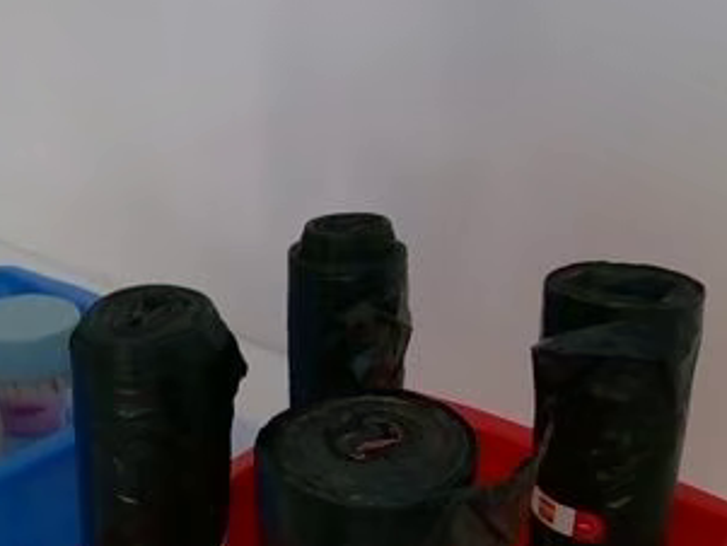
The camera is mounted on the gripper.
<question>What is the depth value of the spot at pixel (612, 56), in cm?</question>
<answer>41.7 cm</answer>
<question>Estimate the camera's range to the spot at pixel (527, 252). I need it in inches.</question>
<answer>18.5 in</answer>
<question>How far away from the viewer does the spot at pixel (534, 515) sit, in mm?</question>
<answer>299 mm</answer>
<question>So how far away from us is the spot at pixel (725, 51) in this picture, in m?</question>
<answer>0.387 m</answer>
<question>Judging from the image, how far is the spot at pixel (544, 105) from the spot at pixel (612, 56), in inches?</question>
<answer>1.6 in</answer>
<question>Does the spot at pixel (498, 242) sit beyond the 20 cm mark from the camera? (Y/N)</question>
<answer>Y</answer>
